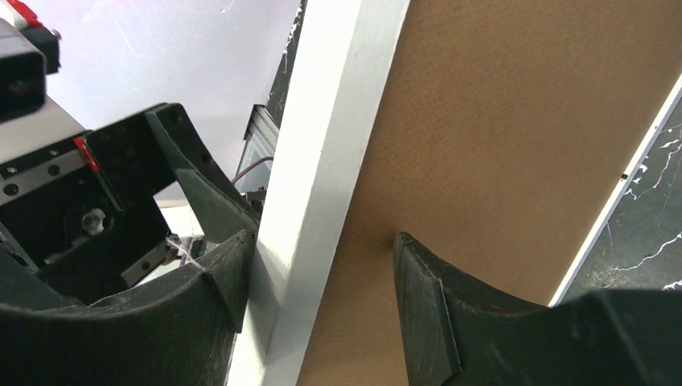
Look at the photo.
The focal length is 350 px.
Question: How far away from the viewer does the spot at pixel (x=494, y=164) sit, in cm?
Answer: 16.3 centimeters

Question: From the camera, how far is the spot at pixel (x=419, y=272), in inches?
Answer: 3.8 inches

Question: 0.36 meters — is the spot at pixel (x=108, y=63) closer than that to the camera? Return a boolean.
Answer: false

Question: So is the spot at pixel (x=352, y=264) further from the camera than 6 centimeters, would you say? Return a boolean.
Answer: true

